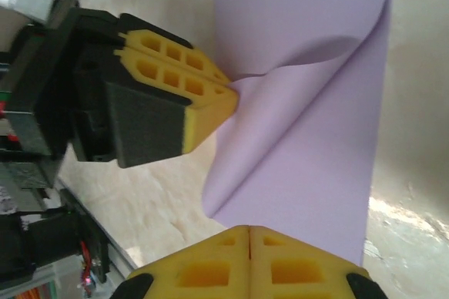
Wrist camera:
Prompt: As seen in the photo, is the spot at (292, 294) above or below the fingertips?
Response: below

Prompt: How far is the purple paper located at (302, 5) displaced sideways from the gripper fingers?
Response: right: 2.4 centimeters

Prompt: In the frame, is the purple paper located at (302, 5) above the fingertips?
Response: yes

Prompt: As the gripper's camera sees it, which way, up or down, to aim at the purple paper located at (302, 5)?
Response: up

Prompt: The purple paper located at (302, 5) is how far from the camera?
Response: 13.2 centimeters

